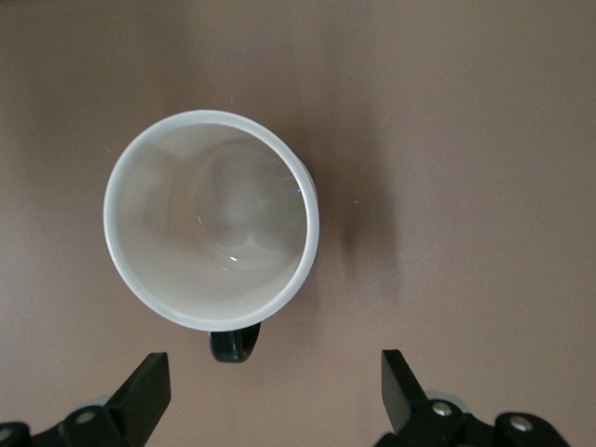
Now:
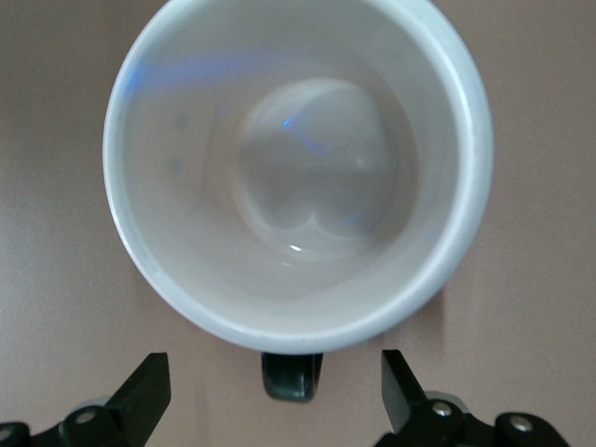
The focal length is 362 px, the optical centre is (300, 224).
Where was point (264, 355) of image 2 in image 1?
[210, 333]
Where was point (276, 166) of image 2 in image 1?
[221, 203]
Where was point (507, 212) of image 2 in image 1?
[382, 228]
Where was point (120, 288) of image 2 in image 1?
[112, 296]
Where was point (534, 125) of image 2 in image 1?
[395, 168]
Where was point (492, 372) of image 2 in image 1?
[381, 338]
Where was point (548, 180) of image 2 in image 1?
[407, 205]
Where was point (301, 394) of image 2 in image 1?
[235, 357]
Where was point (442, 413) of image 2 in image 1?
on the gripper
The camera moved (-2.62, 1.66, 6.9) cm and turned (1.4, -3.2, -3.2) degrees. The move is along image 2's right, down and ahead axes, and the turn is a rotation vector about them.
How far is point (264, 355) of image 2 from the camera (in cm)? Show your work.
In image 1: (210, 333)
Lens distortion: small
Without the rotation = (210, 333) rotated by (-1.4, 3.2, 3.2) degrees = (224, 337)
Disparity in x = 224 - 264 = -40 px
Pixels from centre = 224 - 300 = -76 px
Depth = (focal length * move right - pixels from centre * move ahead) / disparity = (362 * (-2.62) - (-76) * 6.9) / (-40) = (-948.44 - (-524.4)) / (-40) = -424.04 / (-40) = 10.6 cm
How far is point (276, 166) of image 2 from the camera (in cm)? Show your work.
In image 1: (221, 203)
Lens distortion: small
Without the rotation = (221, 203) rotated by (-1.4, 3.2, 3.2) degrees = (243, 208)
Disparity in y = 208 - 166 = 42 px
Pixels from centre = 208 - 224 = -16 px
Depth = (focal length * move down - pixels from centre * move ahead) / disparity = (362 * 1.66 - (-16) * 6.9) / 42 = (600.92 - (-110.4)) / 42 = 711.32 / 42 = 16.9 cm
